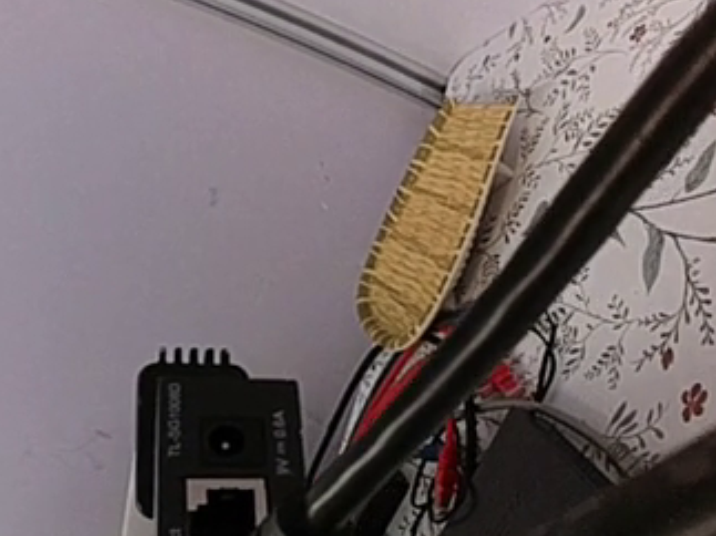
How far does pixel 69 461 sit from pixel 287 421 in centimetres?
58.8

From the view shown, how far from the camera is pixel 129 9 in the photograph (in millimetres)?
697

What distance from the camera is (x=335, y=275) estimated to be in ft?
2.465

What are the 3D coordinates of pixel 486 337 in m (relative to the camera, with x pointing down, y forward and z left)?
(0.006, 0.064, -0.011)

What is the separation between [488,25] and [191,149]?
0.304 meters

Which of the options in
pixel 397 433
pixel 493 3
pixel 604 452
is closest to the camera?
pixel 397 433

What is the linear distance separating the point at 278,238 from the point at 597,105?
35.3 cm

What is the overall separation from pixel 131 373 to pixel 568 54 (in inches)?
18.32

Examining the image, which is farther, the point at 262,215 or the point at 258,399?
the point at 262,215

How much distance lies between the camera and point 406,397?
70 millimetres

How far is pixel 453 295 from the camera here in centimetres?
57.4

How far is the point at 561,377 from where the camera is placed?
0.420 meters

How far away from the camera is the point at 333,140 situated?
2.506 ft

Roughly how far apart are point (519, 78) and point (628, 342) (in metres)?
0.298

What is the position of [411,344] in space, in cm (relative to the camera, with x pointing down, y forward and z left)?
(5.9, 58.7, -4.2)

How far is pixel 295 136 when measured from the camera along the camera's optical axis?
749 mm

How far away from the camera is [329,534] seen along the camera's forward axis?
0.260 feet

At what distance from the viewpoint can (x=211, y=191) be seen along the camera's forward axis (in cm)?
71.1

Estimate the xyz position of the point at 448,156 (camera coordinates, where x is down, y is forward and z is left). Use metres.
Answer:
(-0.093, 0.623, -0.076)

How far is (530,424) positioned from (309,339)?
0.374 metres

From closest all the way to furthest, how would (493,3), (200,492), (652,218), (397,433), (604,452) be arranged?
(397,433) < (200,492) < (604,452) < (652,218) < (493,3)

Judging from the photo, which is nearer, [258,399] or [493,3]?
[258,399]

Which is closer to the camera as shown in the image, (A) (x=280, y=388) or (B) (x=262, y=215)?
(A) (x=280, y=388)
